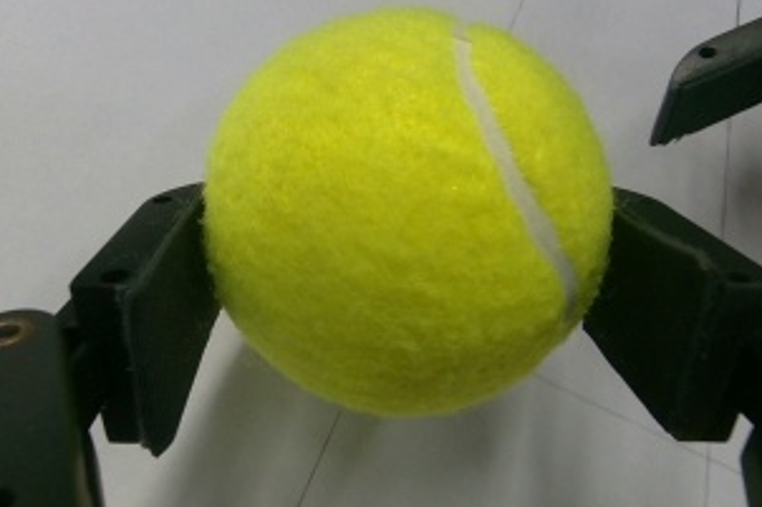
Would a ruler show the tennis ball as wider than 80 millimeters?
no
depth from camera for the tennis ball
68 millimeters
